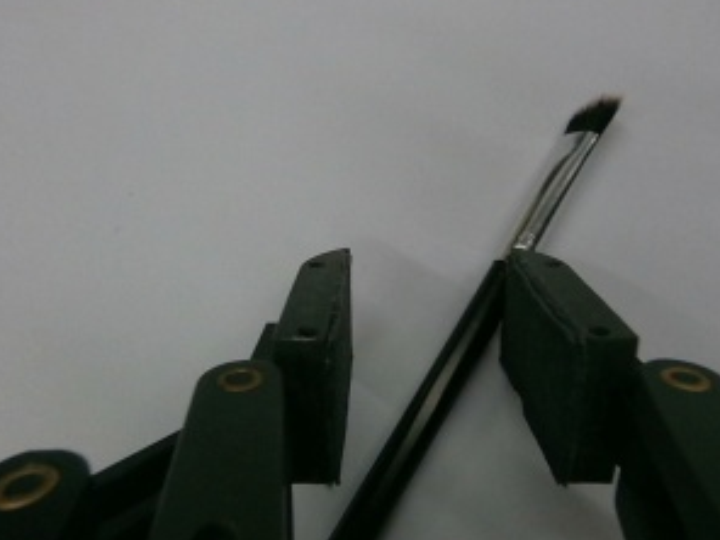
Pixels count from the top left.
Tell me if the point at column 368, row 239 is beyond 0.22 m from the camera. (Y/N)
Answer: N
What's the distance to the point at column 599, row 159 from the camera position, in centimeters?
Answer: Approximately 12.2 cm
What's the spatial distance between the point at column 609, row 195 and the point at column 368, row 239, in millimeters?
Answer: Approximately 56 mm
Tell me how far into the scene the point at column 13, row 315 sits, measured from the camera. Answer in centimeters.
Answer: Approximately 11.7 cm
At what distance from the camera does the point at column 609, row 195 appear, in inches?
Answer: Approximately 4.7 in
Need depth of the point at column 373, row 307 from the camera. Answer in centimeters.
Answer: Approximately 11.2 cm
